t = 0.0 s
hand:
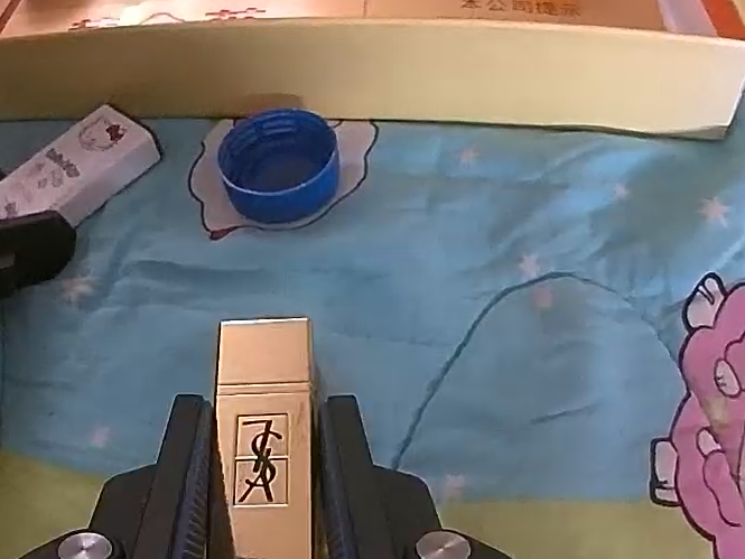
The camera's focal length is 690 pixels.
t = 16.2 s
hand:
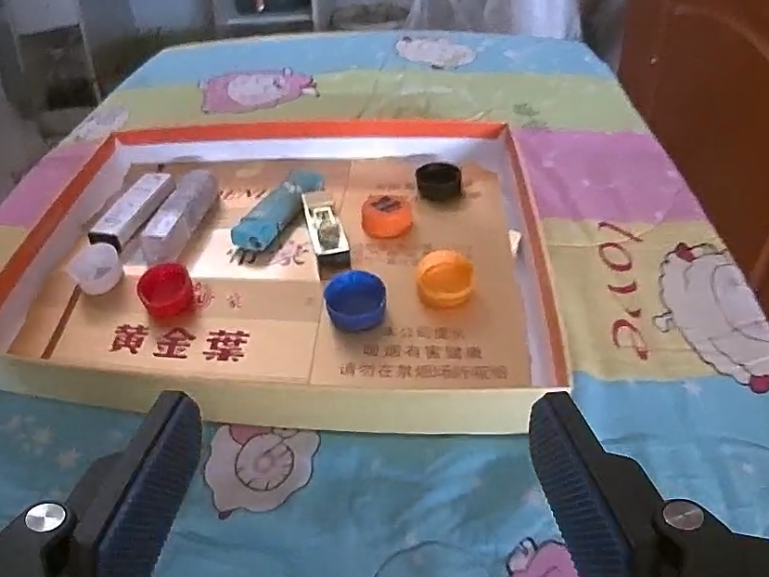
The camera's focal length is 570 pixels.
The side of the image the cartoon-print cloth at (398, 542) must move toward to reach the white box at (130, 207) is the left.
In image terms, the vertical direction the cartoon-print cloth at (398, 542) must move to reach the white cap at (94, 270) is up.
